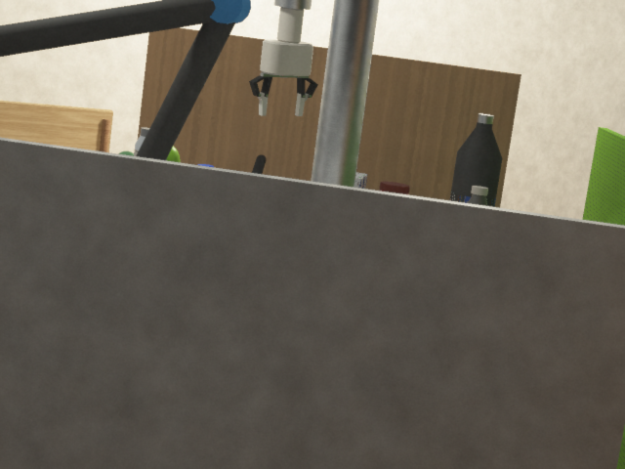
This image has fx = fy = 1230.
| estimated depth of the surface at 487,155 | 2.34 m |
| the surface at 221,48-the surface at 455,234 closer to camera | the surface at 455,234 |
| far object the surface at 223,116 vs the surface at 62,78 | the surface at 62,78 |
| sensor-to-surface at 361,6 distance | 1.81 m |
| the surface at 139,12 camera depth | 1.86 m |
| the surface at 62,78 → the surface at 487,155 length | 2.67 m |
